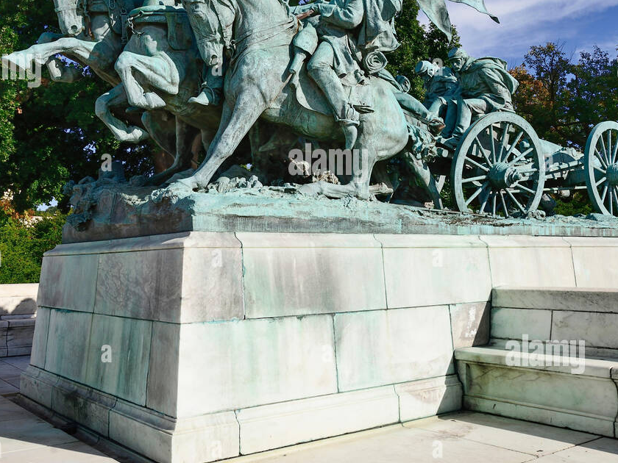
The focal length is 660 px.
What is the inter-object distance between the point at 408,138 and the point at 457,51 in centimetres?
249

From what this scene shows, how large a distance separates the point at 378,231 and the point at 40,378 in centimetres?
378

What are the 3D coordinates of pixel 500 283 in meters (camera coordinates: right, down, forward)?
(2.02, 0.54, 6.91)

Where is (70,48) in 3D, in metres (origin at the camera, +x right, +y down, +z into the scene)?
(-2.68, -2.07, 7.38)

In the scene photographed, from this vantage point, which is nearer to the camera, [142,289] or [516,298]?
[142,289]

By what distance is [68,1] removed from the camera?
7.55 metres

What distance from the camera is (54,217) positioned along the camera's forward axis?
19197 mm

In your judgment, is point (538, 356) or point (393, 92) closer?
point (538, 356)

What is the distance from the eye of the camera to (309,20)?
23.0 ft

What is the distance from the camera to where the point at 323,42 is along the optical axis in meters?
6.90

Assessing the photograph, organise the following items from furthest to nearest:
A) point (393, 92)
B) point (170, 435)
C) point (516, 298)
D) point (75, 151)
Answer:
point (75, 151)
point (393, 92)
point (516, 298)
point (170, 435)

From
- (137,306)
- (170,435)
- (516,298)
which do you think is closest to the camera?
(170,435)

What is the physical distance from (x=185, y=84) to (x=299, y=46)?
1320mm

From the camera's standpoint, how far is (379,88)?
7485 mm

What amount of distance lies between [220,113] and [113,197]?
1.52 m

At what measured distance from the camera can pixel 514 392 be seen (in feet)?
19.5

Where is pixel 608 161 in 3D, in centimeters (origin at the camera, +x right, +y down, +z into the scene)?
(465, -109, 1000)

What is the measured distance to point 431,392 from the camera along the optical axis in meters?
6.03

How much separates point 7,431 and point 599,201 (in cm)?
813

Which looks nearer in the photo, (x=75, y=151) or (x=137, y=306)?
(x=137, y=306)

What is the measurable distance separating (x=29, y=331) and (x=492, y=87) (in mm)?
8589

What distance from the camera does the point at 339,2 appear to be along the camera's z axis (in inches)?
276

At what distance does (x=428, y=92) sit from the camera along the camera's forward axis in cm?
995
